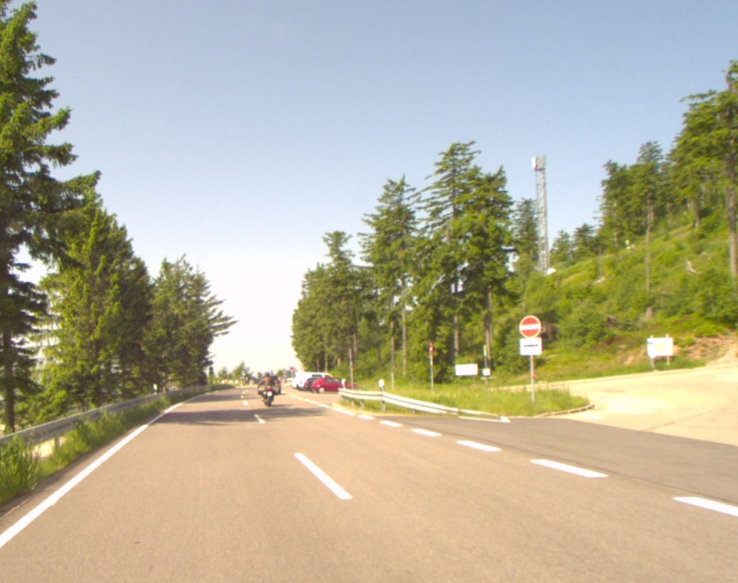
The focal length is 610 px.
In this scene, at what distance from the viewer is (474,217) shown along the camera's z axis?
5684 centimetres

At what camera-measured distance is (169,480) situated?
8.76 metres

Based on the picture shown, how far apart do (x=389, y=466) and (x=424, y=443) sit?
351cm

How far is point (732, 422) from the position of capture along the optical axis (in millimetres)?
17639

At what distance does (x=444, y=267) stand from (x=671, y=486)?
148 feet

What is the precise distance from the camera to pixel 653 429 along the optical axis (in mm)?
16538

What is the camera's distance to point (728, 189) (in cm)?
5791

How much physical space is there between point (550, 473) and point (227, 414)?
15.5 metres

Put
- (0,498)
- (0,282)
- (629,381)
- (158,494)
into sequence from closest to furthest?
1. (0,498)
2. (158,494)
3. (0,282)
4. (629,381)

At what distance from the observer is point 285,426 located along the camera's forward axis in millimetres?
17668

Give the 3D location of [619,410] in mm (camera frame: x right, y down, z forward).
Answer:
(7939, 4160, 23171)

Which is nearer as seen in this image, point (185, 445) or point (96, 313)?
point (185, 445)

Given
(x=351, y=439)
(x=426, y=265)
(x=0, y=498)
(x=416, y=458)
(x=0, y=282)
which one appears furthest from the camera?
(x=426, y=265)

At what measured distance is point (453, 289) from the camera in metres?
56.1

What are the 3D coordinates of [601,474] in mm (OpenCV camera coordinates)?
(3205, 2729, 9879)

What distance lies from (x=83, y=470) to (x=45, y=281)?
2698cm

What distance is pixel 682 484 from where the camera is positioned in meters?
9.13

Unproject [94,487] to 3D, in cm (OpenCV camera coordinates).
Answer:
(-405, 288, 808)

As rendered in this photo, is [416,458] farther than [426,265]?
No

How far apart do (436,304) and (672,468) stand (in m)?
44.2

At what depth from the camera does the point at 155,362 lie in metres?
49.4

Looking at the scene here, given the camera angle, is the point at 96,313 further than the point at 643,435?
Yes

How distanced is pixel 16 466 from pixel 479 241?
50.6 meters
